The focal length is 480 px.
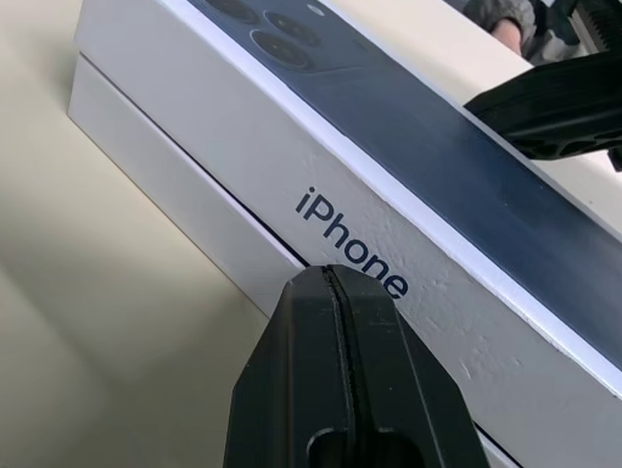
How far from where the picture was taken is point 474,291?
0.086 metres

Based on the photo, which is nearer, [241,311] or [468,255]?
[468,255]

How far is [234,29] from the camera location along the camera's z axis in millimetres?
106

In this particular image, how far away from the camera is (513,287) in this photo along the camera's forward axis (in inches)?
3.47

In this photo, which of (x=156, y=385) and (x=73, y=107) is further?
(x=73, y=107)

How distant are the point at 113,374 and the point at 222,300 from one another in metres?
0.031

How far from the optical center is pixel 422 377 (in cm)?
6.5

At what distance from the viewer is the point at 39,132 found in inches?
4.92

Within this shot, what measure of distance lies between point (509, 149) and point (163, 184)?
10.7 cm

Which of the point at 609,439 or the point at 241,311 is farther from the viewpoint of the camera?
the point at 241,311

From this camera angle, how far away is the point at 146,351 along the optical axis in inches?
3.85

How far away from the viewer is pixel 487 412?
0.300 ft

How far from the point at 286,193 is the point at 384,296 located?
0.031m

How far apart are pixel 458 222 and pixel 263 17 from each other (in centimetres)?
7.3

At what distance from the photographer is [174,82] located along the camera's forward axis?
10.4 cm

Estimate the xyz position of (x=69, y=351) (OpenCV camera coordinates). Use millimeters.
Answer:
(-47, 23, 90)

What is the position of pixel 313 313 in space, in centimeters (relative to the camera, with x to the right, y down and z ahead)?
(0.0, 1.2, 7.5)
